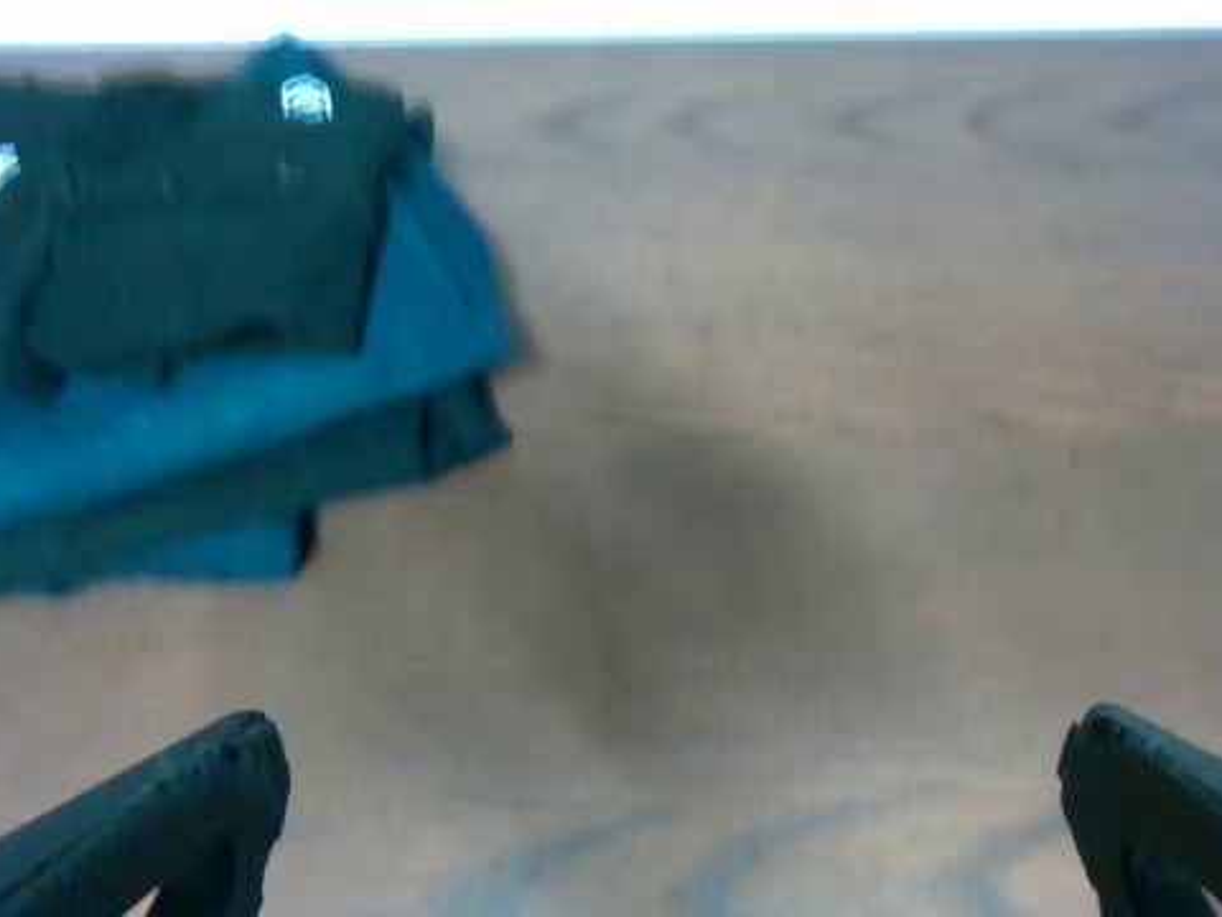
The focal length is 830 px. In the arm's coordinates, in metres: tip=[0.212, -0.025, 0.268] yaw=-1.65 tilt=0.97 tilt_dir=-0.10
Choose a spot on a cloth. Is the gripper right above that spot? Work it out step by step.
Cloth: at (36, 480)
Where the gripper would land: (651, 876)
Gap right in the picture ≈ -0.247 m
Gap up in the picture ≈ 0.133 m
Picture right, in the arm's axes = (cos(yaw), sin(yaw)) = (cos(-1.65), sin(-1.65)) = (-0.079, -0.997)
Picture up, in the arm's axes = (-sin(yaw), cos(yaw)) = (0.997, -0.079)
Move = gap right · picture right + gap up · picture up = -0.247 · (-0.079, -0.997) + 0.133 · (0.997, -0.079) = (0.152, 0.236) m
Target = tip + move = (0.212, -0.025) + (0.152, 0.236) = (0.364, 0.211) m
Distance to move = √(0.152² + 0.236²) = 0.281 m
Lined up (within 0.02 m)? 0.281 ≥ 0.02, so no
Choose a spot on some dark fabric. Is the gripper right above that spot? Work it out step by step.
Dark fabric: at (171, 243)
Where the gripper would land: (651, 876)
Gap right in the picture ≈ -0.199 m
Gap up in the picture ≈ 0.217 m
Picture right, in the arm's axes = (cos(yaw), sin(yaw)) = (cos(-1.65), sin(-1.65)) = (-0.079, -0.997)
Picture up, in the arm's axes = (-sin(yaw), cos(yaw)) = (0.997, -0.079)
Move = gap right · picture right + gap up · picture up = -0.199 · (-0.079, -0.997) + 0.217 · (0.997, -0.079) = (0.232, 0.181) m
Target = tip + move = (0.212, -0.025) + (0.232, 0.181) = (0.444, 0.156) m
Distance to move = √(0.232² + 0.181²) = 0.294 m
Lined up (within 0.02 m)? 0.294 ≥ 0.02, so no
